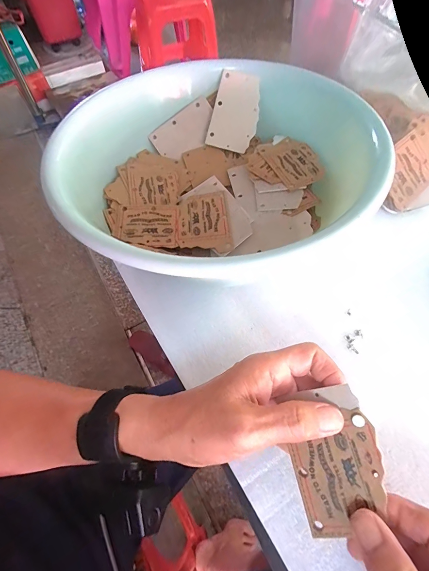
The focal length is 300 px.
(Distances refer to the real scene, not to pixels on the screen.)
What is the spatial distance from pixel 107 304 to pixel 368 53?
3.352 ft

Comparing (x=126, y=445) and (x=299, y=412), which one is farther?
(x=126, y=445)

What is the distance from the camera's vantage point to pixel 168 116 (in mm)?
369

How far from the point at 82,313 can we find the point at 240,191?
950 mm

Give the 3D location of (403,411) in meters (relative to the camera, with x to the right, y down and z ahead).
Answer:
(0.155, 0.104, 0.245)

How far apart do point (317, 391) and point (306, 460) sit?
4.4 centimetres

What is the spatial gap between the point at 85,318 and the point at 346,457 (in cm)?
106.3

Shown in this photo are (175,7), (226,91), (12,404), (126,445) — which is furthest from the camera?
(175,7)

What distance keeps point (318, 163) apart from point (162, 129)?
0.639 feet

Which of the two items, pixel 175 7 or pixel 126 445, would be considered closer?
pixel 126 445

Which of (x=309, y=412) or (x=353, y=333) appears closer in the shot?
(x=309, y=412)

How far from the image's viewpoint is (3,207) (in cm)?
136.6

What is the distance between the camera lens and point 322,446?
0.630 ft

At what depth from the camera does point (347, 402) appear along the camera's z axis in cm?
18.9

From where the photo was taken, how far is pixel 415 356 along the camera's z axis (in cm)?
26.8

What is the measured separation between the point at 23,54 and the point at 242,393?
2.047 m

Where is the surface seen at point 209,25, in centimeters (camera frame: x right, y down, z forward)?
(-2.7, -140.3, 160.6)

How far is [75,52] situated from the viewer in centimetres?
164.3

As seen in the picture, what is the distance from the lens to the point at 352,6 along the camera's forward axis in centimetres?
37.8

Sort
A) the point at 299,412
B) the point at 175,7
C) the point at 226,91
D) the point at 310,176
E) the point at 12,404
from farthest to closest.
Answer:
the point at 175,7 → the point at 226,91 → the point at 310,176 → the point at 12,404 → the point at 299,412

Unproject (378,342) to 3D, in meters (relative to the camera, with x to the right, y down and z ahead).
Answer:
(0.149, 0.052, 0.272)

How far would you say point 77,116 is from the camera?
303mm

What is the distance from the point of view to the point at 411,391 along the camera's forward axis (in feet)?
0.832
